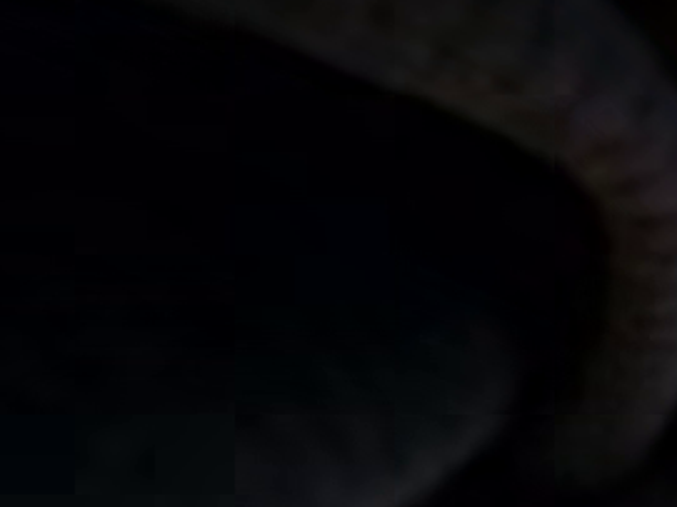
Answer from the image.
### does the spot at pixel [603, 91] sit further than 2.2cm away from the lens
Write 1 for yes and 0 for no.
1

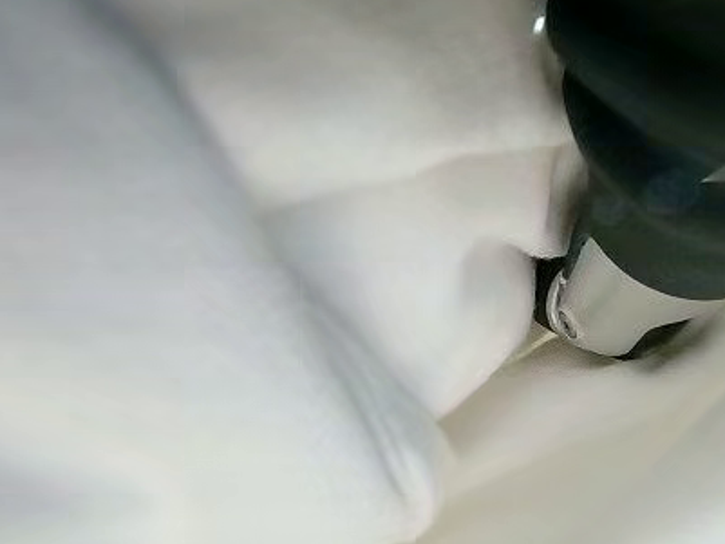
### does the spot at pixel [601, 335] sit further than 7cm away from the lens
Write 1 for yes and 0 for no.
1

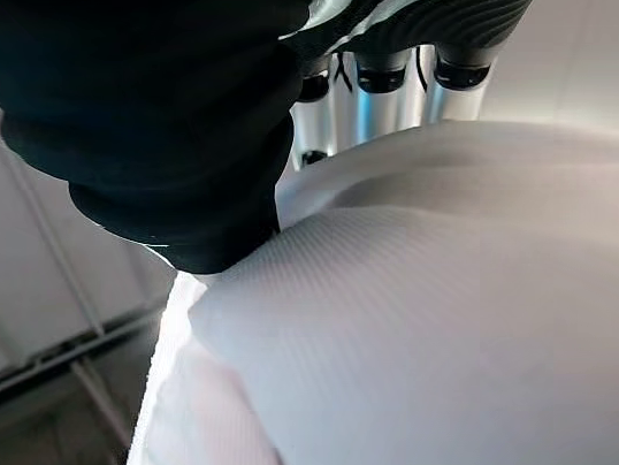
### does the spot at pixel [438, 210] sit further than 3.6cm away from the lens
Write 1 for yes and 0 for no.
1

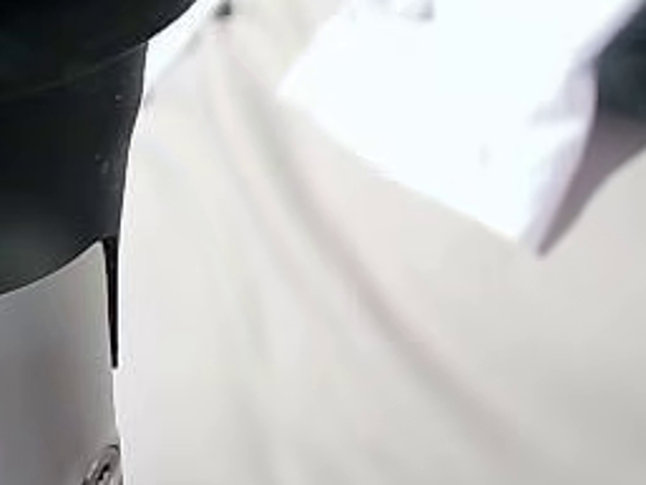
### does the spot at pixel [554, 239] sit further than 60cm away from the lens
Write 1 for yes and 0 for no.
0

